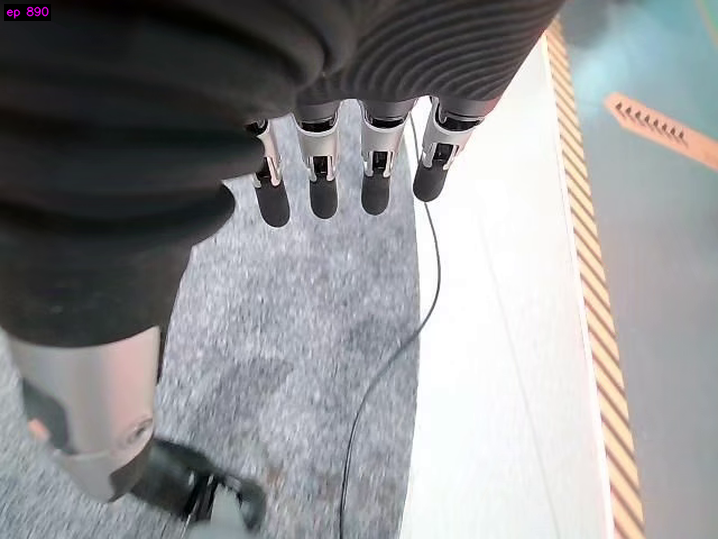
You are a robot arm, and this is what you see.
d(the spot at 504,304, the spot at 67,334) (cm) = 81.1
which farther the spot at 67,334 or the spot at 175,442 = spot at 175,442
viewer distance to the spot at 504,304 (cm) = 76.6
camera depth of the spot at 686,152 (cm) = 121.0
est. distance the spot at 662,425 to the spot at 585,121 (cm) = 87.6
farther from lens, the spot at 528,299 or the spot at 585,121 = spot at 585,121
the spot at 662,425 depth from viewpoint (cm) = 78.6
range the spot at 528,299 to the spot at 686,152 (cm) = 100.3
